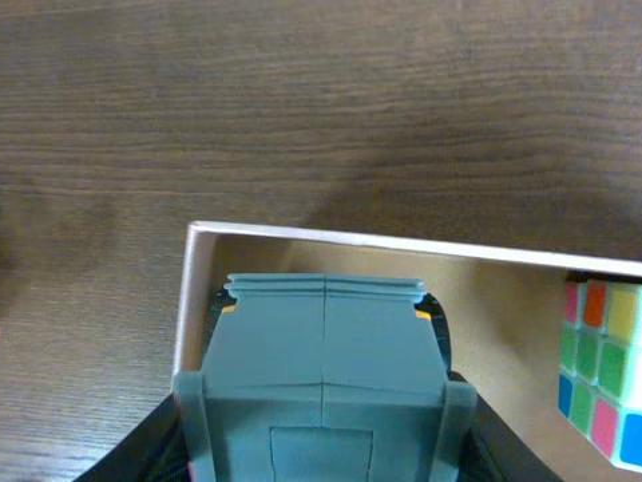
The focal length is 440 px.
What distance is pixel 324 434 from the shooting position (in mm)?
75

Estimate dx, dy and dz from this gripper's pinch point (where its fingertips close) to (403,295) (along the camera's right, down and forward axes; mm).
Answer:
(22, -22, 3)

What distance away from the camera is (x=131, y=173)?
0.767 ft

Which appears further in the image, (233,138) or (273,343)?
(233,138)

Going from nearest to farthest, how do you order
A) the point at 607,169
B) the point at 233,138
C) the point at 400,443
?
the point at 400,443
the point at 607,169
the point at 233,138

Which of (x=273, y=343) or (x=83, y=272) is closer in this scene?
(x=273, y=343)

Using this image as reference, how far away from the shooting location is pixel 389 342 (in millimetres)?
85

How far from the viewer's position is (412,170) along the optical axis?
205 mm

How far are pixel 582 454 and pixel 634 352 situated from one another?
80mm

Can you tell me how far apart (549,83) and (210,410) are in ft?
0.65

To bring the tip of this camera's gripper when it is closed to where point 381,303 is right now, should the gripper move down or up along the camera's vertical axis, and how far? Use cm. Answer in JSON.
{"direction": "up", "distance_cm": 2.1}

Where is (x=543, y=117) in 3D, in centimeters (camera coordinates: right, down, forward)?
(9.9, -5.5, 19.5)

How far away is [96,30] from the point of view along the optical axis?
9.46 inches

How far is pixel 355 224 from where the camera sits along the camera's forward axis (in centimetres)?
21.0

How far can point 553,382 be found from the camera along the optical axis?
0.627 feet

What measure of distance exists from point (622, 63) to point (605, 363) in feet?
0.42

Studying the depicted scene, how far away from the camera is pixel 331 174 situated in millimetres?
213

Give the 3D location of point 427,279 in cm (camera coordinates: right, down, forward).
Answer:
(4.9, 1.7, 20.1)

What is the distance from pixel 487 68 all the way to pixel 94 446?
11.03 inches

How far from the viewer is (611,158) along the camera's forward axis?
0.19m

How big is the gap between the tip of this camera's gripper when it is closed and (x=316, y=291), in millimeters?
24

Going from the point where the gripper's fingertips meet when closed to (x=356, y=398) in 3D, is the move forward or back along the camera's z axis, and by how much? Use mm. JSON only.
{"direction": "back", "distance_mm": 22}

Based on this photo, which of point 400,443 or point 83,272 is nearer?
point 400,443

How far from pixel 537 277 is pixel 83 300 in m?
0.23

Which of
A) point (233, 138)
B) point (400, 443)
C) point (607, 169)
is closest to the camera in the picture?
point (400, 443)

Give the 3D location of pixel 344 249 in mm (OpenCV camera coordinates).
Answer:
(11, 4, 209)

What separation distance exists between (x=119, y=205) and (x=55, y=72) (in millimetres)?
90
